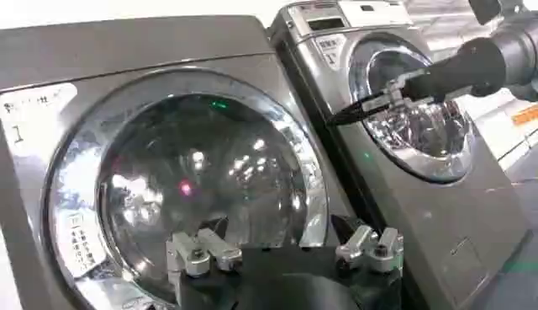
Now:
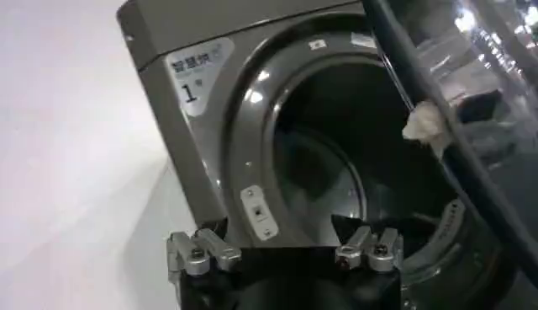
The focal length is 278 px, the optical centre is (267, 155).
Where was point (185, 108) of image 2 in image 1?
[13, 147]
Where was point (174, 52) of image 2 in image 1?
[12, 92]
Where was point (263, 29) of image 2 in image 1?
[107, 79]
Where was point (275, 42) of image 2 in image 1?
[119, 91]
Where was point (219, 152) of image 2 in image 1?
[42, 189]
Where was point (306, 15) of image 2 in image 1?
[156, 69]
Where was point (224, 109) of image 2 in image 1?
[54, 150]
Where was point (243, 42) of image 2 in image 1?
[86, 89]
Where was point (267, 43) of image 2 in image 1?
[111, 91]
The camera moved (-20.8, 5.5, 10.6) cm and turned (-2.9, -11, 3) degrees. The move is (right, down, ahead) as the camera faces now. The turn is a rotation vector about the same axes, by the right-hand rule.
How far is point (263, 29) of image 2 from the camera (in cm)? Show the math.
Match in image 1: (107, 79)
Lens distortion: small
Corrected for the turn = (107, 79) rotated by (2.9, 11, -3) degrees = (166, 77)
Disparity in x = 166 - 263 = -97 px
Pixels from centre = 166 - 267 = -101 px
Depth = (focal length * move right - pixels from centre * move ahead) / disparity = (278 * (-20.8) - (-101) * 10.6) / (-97) = (-5782.4 - (-1070.6)) / (-97) = -4711.8 / (-97) = 48.6 cm
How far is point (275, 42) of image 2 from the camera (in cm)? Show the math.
Match in image 1: (119, 91)
Lens distortion: small
Corrected for the turn = (119, 91) rotated by (2.9, 11, -3) degrees = (177, 88)
Disparity in x = 177 - 275 = -98 px
Pixels from centre = 177 - 267 = -90 px
Depth = (focal length * move right - pixels from centre * move ahead) / disparity = (278 * (-20.8) - (-90) * 10.6) / (-98) = (-5782.4 - (-954)) / (-98) = -4828.4 / (-98) = 49.3 cm
